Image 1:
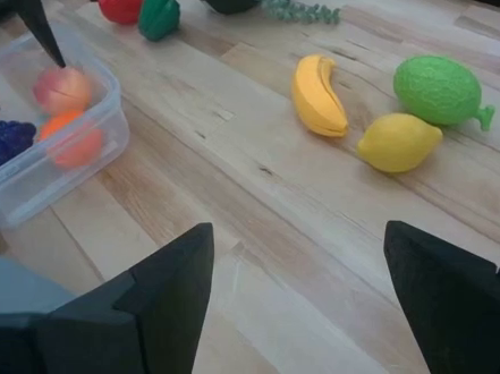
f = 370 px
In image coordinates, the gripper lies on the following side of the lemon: left.
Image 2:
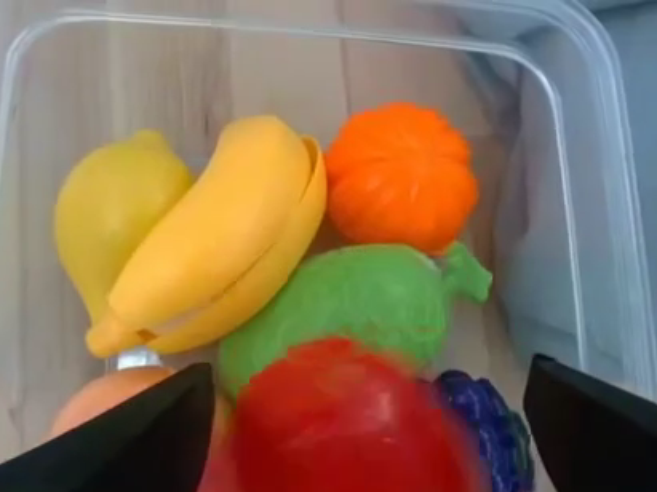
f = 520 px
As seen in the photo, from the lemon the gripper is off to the right.
